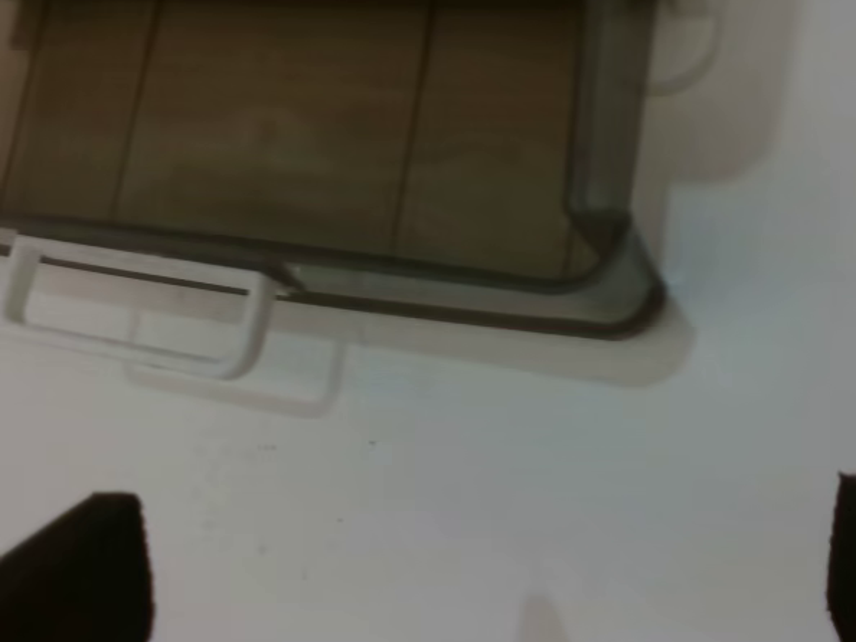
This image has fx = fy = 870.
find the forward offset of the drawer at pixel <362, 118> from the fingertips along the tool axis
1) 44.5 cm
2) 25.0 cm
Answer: 2)
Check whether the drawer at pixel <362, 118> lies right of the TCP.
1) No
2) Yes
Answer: 1)
